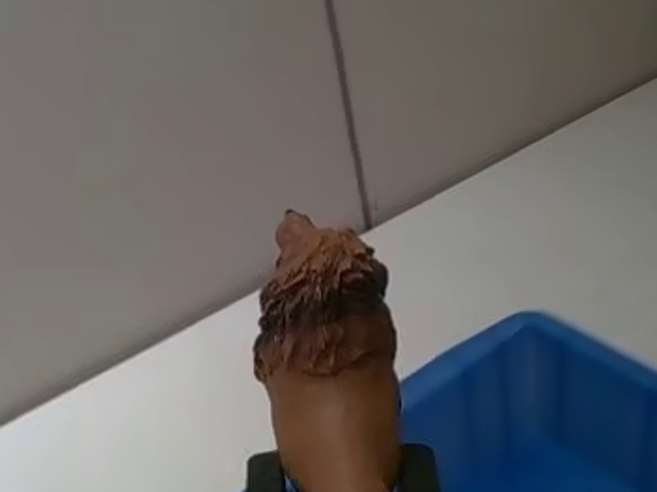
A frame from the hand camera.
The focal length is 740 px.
Straight-line distance, the surface at (631, 185) to the doll located at (331, 409): 475 millimeters.
The camera's distance to the doll located at (331, 409) comes out to 164 millimeters.
Seen from the camera, the surface at (370, 224) lies at a depth of 584 millimeters.
The estimated depth of the surface at (536, 82) from the camera is 644 millimeters.
Seen from the camera, the surface at (361, 2) lies at a depth of 510 millimeters.
The actual distance between the surface at (536, 82) and the surface at (598, 410) is close to 389 millimeters.
The surface at (598, 410) lies at roughly 328 millimeters from the camera.
The estimated depth of the surface at (631, 185) from the camera is 569 millimeters.
